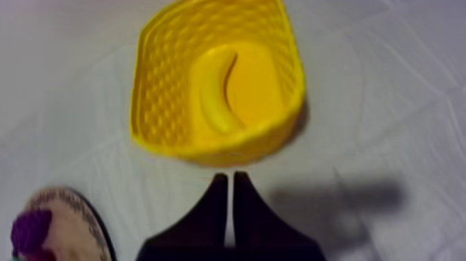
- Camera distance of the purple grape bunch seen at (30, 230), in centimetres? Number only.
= 32.9
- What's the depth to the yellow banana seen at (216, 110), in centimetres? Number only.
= 36.4
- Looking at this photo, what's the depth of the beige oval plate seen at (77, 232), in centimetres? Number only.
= 33.9
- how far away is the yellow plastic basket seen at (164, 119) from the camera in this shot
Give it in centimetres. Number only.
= 31.8
